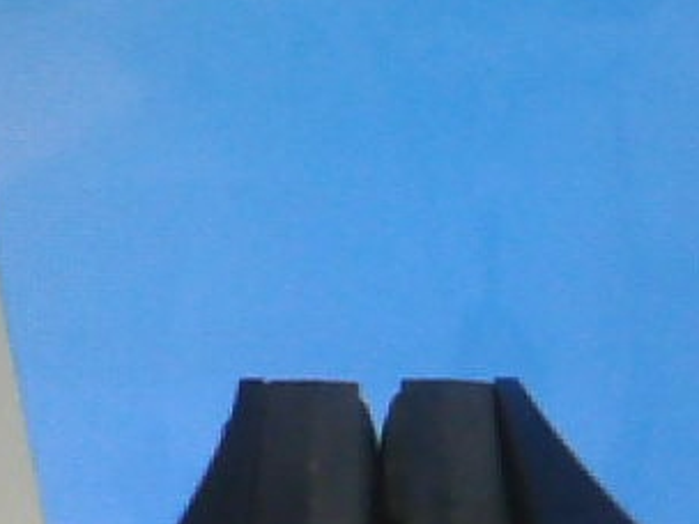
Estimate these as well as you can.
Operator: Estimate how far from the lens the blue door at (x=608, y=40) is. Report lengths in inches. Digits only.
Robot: 16.8
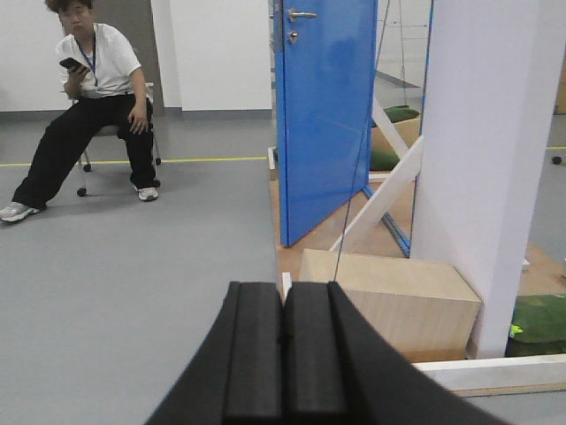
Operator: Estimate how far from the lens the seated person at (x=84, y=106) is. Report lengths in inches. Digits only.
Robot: 101.6
